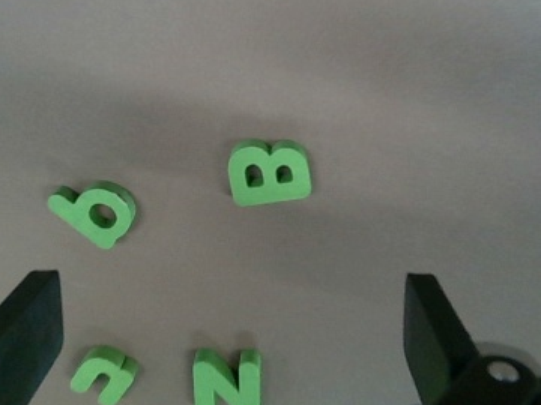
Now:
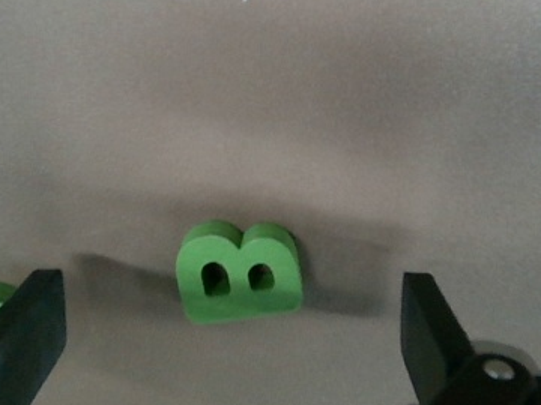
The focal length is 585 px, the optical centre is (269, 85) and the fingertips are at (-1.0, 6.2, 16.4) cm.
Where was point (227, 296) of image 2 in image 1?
[261, 186]
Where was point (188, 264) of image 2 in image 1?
[236, 166]
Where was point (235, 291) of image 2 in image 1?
[266, 183]
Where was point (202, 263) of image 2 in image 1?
[245, 165]
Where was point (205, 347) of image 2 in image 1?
[246, 220]
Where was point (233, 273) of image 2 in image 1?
[266, 171]
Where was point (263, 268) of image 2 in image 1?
[286, 168]
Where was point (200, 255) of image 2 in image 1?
[244, 160]
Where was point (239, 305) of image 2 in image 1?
[269, 192]
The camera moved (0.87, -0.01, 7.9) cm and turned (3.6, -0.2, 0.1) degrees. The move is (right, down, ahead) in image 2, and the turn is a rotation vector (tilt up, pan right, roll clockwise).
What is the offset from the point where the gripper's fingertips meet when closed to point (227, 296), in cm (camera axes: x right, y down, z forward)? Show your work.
Match in image 1: (261, 186)
Lens distortion: small
Without the rotation = (261, 186) rotated by (-3.6, 0.2, -0.1) degrees = (263, 224)
Disparity in y = 224 − 296 = -72 px
Pixels from centre = 224 − 85 = 139 px
Depth = (focal length × move down − pixels from centre × move ahead) ÷ disparity = (585 × (-0.01) − 139 × 7.9) ÷ (-72) = (-5.85 − 1098.1) ÷ (-72) = -1103.95 ÷ (-72) = 15.3 cm
Right of the camera = (x − centre x) × depth ÷ focal length = (227 − 269) × 15.3 ÷ 585 = -1.1 cm
Down from the camera = (y − centre y) × depth ÷ focal length = (296 − 85) × 15.3 ÷ 585 = 5.5 cm
From the fingertips = (right, down, depth) − fingertips = (-1.1, 5.5, 15.3) − (-1.0, 6.2, 16.4) = (-0.1, -0.7, -1.1) cm
Would the fingertips close on that exact spot? yes
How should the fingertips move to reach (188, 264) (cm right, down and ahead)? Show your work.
Match in image 1: (236, 166)
Lens distortion: small
Without the rotation = (236, 166) rotated by (-3.6, 0.2, -0.1) degrees = (238, 204)
Disparity in y = 204 − 264 = -60 px
Pixels from centre = 204 − 85 = 119 px
Depth = (focal length × move down − pixels from centre × move ahead) ÷ disparity = (585 × (-0.01) − 119 × 7.9) ÷ (-60) = (-5.85 − 940.1) ÷ (-60) = -945.95 ÷ (-60) = 15.8 cm
Right of the camera = (x − centre x) × depth ÷ focal length = (188 − 269) × 15.8 ÷ 585 = -2.2 cm
Down from the camera = (y − centre y) × depth ÷ focal length = (264 − 85) × 15.8 ÷ 585 = 4.8 cm
From the fingertips = (right, down, depth) − fingertips = (-2.2, 4.8, 15.8) − (-1.0, 6.2, 16.4) = (-1.2, -1.4, -0.6) cm
Would the fingertips close on that exact spot? maybe
